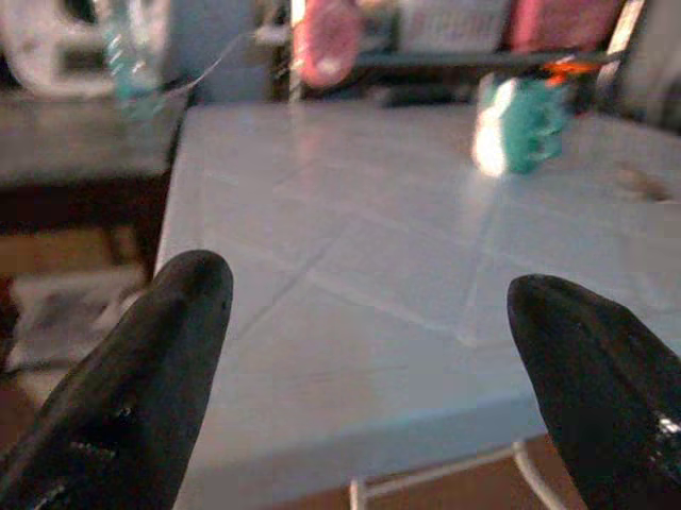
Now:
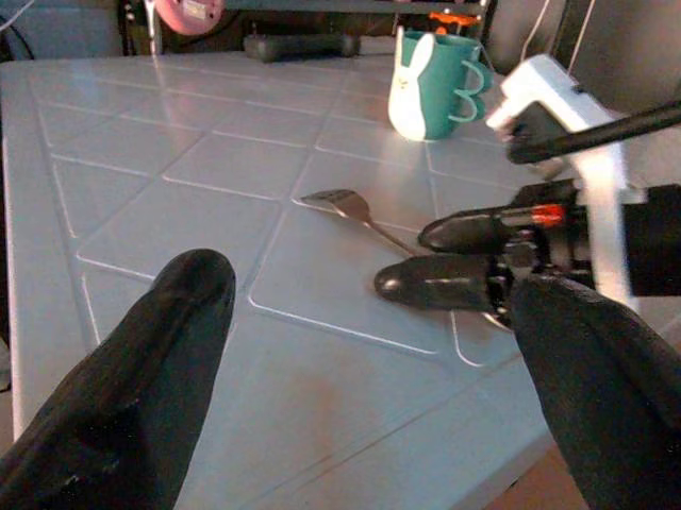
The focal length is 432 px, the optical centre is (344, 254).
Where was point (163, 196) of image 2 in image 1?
[270, 202]
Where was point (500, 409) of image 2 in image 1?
[475, 373]
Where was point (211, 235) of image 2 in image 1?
[295, 231]
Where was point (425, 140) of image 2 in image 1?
[504, 174]
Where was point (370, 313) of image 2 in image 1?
[396, 295]
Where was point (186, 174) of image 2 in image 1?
[291, 189]
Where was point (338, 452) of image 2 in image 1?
[336, 372]
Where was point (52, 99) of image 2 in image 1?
[214, 133]
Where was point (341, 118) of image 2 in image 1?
[432, 154]
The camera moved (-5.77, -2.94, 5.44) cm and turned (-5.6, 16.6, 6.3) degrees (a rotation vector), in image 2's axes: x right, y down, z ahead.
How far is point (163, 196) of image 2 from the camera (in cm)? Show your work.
In image 1: (270, 202)
Lens distortion: small
Corrected for the turn = (270, 202) rotated by (5.6, -16.6, -6.3) degrees = (119, 168)
Disparity in x = 119 − 163 = -44 px
Pixels from centre = 119 − 344 = -225 px
Depth = (focal length × move right − pixels from centre × move ahead) ÷ disparity = (432 × (-5.77) − (-225) × 5.44) ÷ (-44) = (-2492.64 − (-1224)) ÷ (-44) = -1268.64 ÷ (-44) = 28.8 cm
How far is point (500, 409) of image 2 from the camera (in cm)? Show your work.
In image 1: (475, 373)
Lens distortion: small
Corrected for the turn = (475, 373) rotated by (5.6, -16.6, -6.3) degrees = (354, 317)
Disparity in x = 354 − 500 = -146 px
Pixels from centre = 354 − 344 = 10 px
Depth = (focal length × move right − pixels from centre × move ahead) ÷ disparity = (432 × (-5.77) − 10 × 5.44) ÷ (-146) = (-2492.64 − 54.4) ÷ (-146) = -2547.04 ÷ (-146) = 17.4 cm
